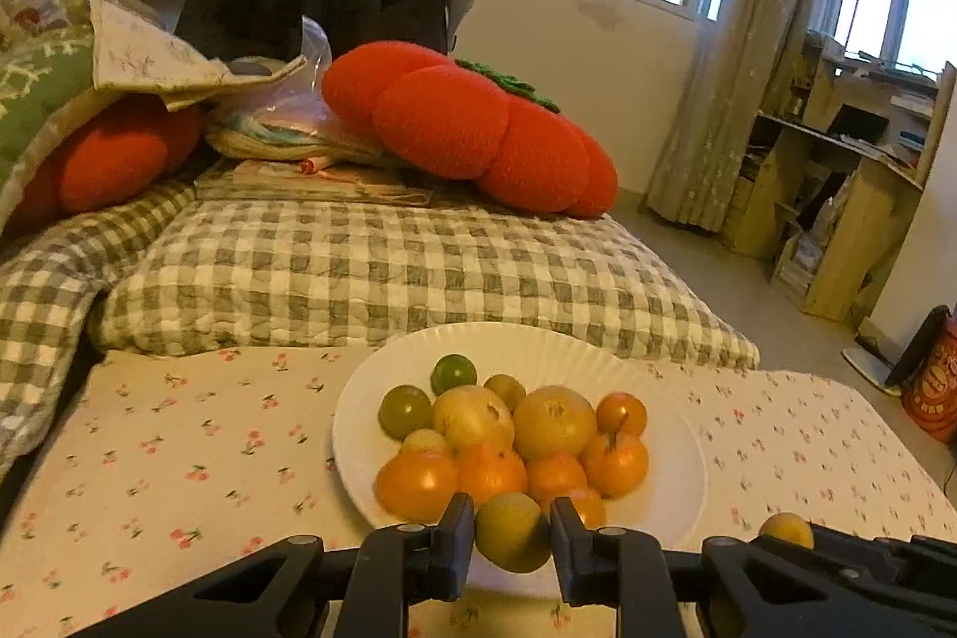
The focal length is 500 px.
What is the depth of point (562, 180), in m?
0.469
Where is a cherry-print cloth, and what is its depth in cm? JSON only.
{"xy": [182, 465], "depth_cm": 24.9}
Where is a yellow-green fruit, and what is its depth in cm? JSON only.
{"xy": [512, 525], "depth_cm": 13.7}
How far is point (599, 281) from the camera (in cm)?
42.7
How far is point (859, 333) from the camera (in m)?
1.683
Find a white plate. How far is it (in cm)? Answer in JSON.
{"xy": [665, 507], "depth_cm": 25.7}
